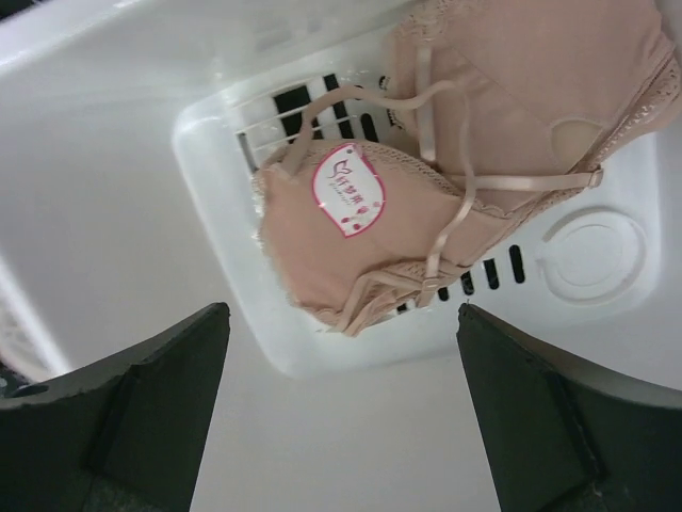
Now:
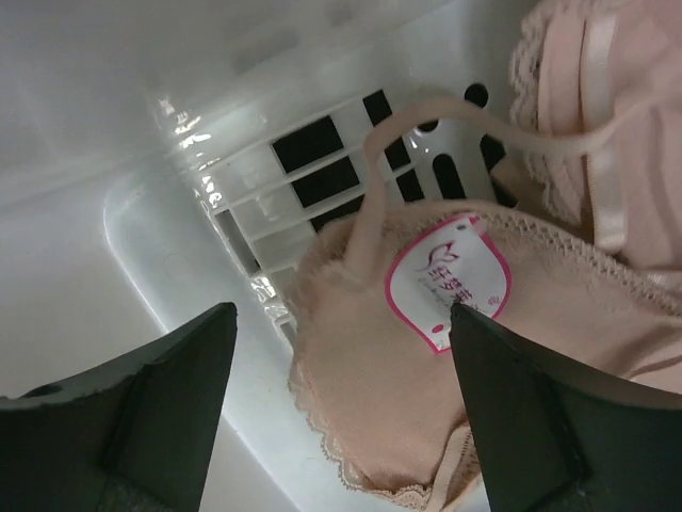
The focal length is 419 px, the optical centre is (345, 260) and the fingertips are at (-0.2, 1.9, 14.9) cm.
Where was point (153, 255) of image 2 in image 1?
[196, 154]
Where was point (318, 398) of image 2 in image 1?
[275, 249]
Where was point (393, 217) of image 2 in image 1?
[314, 144]
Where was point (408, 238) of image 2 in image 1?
[321, 157]
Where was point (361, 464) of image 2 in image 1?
[299, 294]
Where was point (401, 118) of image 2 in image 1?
[340, 90]
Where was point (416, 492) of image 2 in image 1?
[330, 312]
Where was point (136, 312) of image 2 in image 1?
[183, 187]
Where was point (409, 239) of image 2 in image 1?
[322, 157]
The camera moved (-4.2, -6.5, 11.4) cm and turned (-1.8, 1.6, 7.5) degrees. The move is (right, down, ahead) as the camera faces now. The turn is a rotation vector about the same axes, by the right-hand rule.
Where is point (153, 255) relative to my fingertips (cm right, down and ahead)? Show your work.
In image 1: (196, 154)
Lens distortion: small
With the camera's turn undone = (196, 154) rotated by (1.8, -1.6, -7.5) degrees = (168, 160)
Parallax in y = 160 - 255 = -95 px
Pixels from centre = 160 - 260 = -100 px
Depth = (focal length * move down - pixels from centre * move ahead) / parallax = (419 * (-6.5) - (-100) * 11.4) / (-95) = (-2723.5 - (-1140)) / (-95) = -1583.5 / (-95) = 16.7 cm
Right of the camera = (x - centre x) * depth / focal length = (153 - 345) * 16.7 / 419 = -7.7 cm
Down from the camera = (y - centre y) * depth / focal length = (255 - 260) * 16.7 / 419 = -0.2 cm
Offset = (right, down, depth) - fingertips = (-7.7, -0.2, 16.7) - (-0.2, 1.9, 14.9) = (-7.5, -2.1, 1.8) cm
Between the fingers? no
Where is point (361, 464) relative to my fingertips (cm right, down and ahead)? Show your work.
In image 1: (299, 294)
Lens distortion: small
With the camera's turn undone = (299, 294) rotated by (1.8, -1.6, -7.5) degrees = (291, 287)
Parallax in y = 287 - 464 = -177 px
Pixels from centre = 287 - 260 = 27 px
Depth = (focal length * move down - pixels from centre * move ahead) / parallax = (419 * (-6.5) - 27 * 11.4) / (-177) = (-2723.5 - 307.8) / (-177) = -3031.3 / (-177) = 17.1 cm
Right of the camera = (x - centre x) * depth / focal length = (361 - 345) * 17.1 / 419 = 0.7 cm
Down from the camera = (y - centre y) * depth / focal length = (464 - 260) * 17.1 / 419 = 8.3 cm
Offset = (right, down, depth) - fingertips = (0.7, 8.3, 17.1) - (-0.2, 1.9, 14.9) = (0.9, 6.4, 2.2) cm
Between the fingers? no
